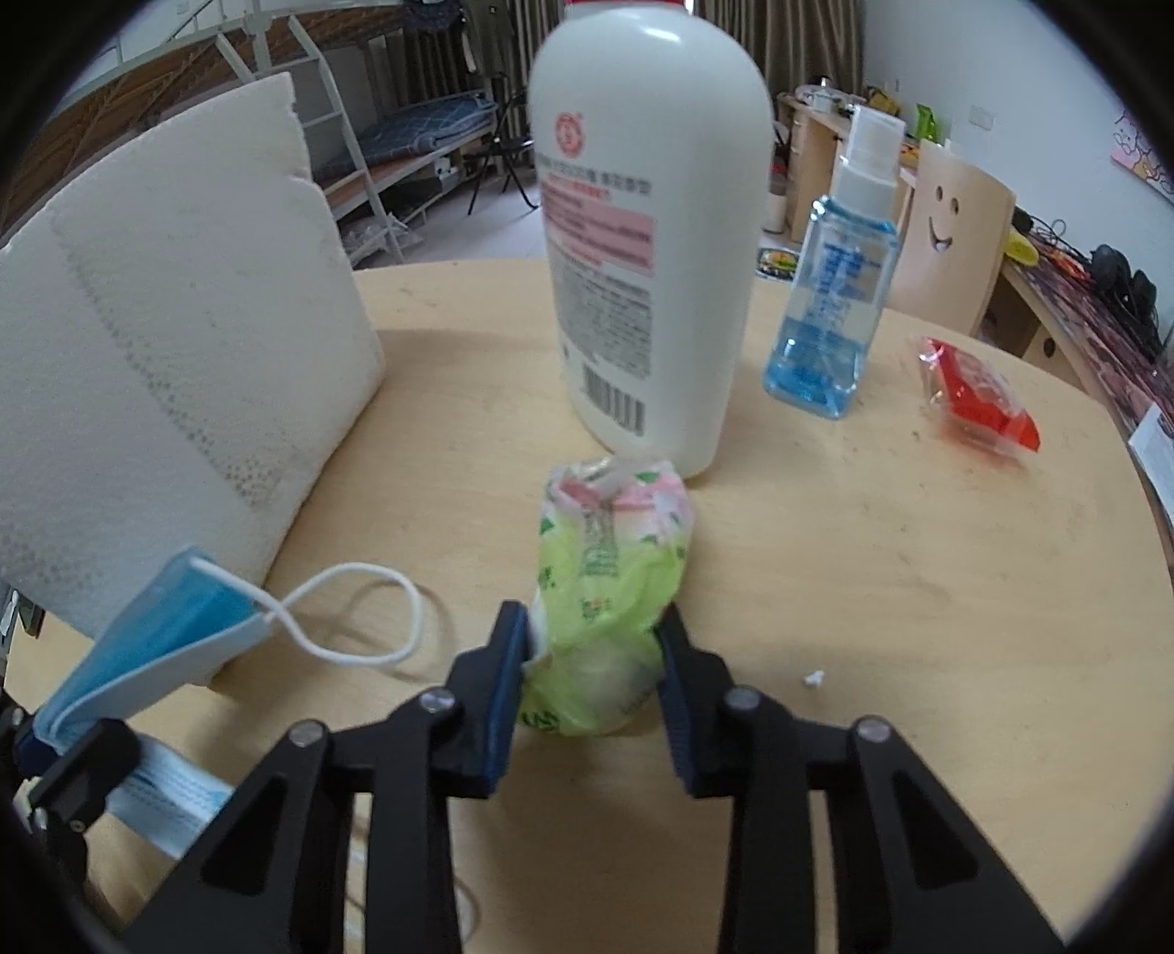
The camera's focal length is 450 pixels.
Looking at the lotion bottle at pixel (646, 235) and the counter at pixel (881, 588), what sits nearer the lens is the lotion bottle.
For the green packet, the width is 3cm.
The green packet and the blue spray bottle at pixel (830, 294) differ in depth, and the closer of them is the green packet.
